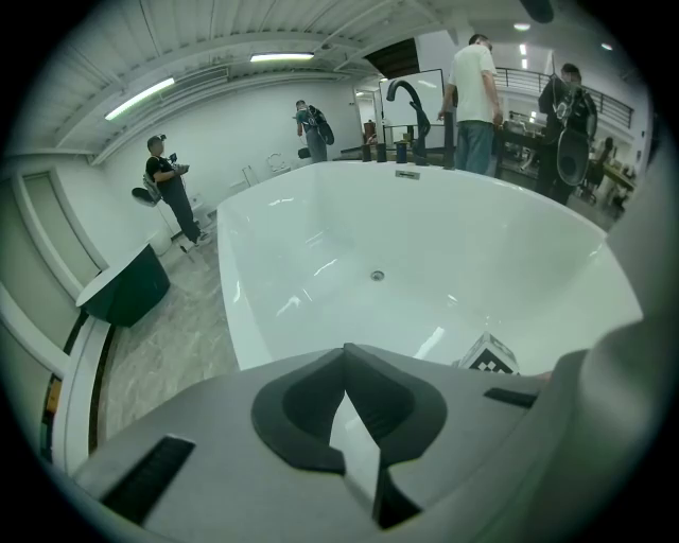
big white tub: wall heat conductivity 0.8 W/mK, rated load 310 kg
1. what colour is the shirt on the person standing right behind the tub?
white
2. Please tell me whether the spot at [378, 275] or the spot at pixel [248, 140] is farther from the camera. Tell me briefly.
The spot at pixel [248, 140], by depth.
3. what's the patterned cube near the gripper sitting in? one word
bathtub
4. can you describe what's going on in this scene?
a gripper is held over a big glossy basin in a bright room with white walls and strip lights on the ceiling. a few people are standing around in the background, some wearing or carrying gear. there's another darker basin off to the left on a grey floor.
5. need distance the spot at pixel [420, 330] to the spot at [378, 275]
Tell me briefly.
Roughly 32.7 centimeters.
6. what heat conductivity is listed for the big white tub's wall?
0.8 W/mK
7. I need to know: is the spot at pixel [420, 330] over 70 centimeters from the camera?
no
